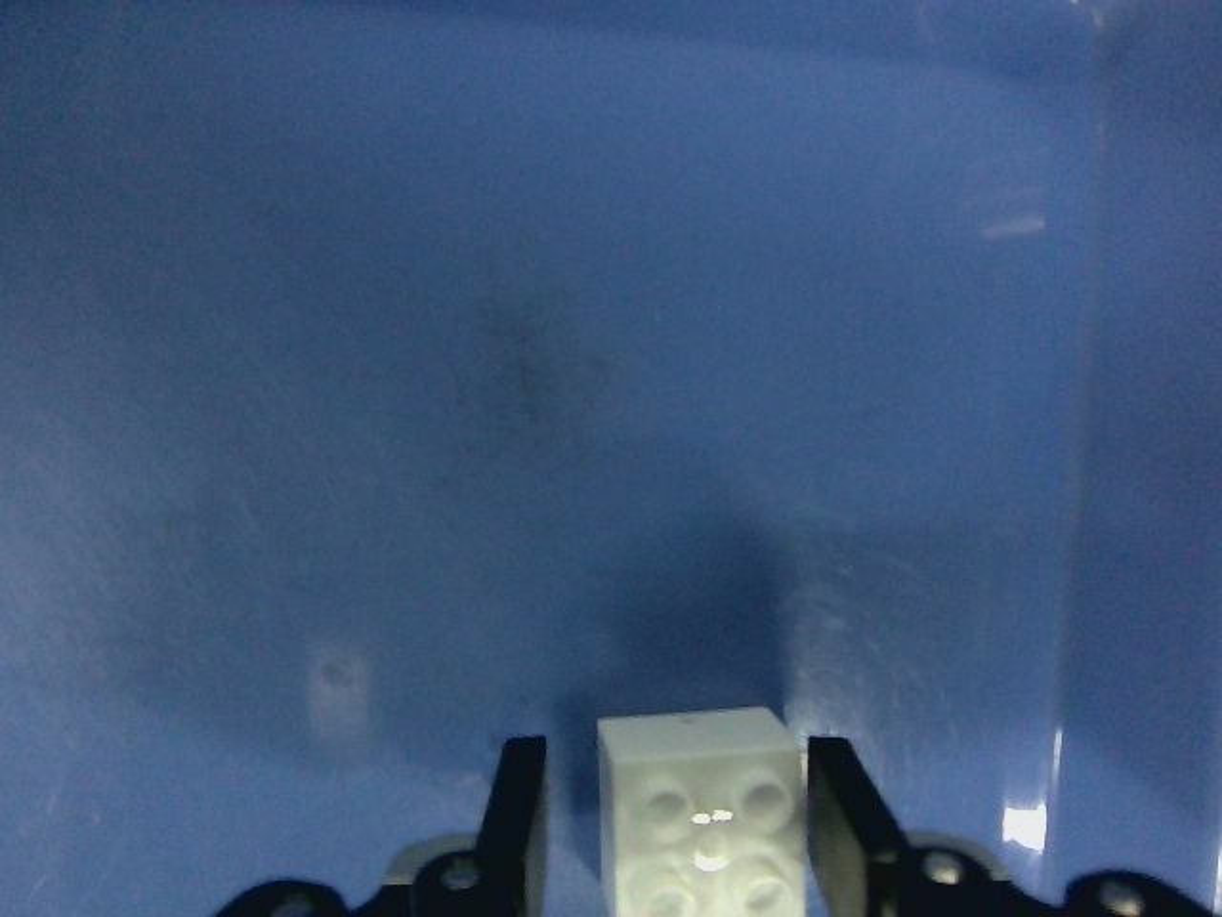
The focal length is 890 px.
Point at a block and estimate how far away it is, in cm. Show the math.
Pixel: (701, 791)
Edges: (602, 816), (804, 811)
Span in pixels = sqrt((804 - 602)^2 + (816 - 811)^2) = 202 px
True span: about 3.3 cm
Depth = focal length * true span / span in pixels = 890 * 3.3 / 202 = 14.5 cm
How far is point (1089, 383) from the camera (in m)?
0.169
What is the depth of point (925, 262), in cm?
16.4
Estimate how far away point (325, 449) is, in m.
0.152
